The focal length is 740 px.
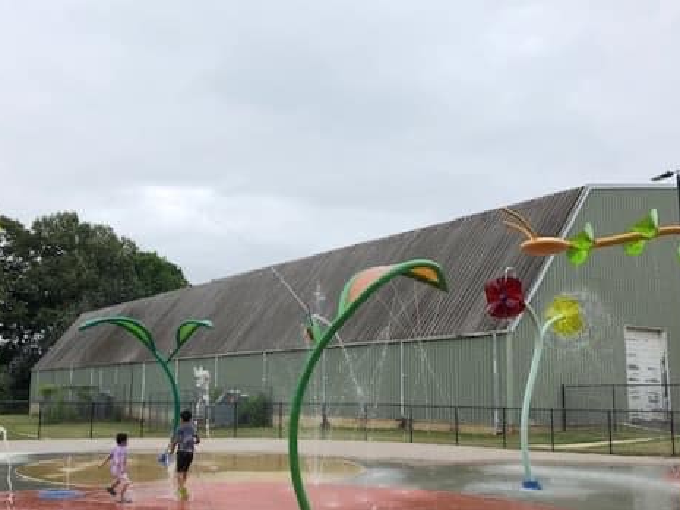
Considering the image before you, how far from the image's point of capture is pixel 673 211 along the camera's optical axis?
3542 cm

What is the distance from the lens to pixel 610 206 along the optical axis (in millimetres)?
33896

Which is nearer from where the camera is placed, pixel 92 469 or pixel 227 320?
pixel 92 469

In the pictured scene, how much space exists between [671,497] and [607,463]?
21.2 ft

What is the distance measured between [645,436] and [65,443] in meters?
22.4

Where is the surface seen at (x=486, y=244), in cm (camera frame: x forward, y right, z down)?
(3570, 699, -47)

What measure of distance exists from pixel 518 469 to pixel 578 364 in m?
13.6

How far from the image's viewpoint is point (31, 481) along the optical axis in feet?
52.6

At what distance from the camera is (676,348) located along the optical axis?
34616mm

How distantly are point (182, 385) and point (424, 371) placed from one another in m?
20.4

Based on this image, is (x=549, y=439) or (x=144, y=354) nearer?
(x=549, y=439)

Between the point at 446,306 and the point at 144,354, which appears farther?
the point at 144,354

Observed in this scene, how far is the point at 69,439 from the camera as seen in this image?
96.6 ft

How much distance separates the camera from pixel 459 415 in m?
31.0

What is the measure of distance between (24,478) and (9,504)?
4.02 meters

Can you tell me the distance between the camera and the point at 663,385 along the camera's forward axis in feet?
101

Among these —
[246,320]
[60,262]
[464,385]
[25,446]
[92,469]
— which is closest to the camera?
[92,469]

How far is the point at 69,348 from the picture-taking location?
65.1 meters

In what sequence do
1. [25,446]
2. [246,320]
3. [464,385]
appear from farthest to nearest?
[246,320], [464,385], [25,446]

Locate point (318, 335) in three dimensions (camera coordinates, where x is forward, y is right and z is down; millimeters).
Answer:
(13079, -389, 1427)

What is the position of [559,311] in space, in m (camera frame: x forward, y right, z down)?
(18.30, 5.37, 1.41)

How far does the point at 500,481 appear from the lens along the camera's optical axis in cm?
1663

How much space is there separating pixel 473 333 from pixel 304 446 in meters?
8.36
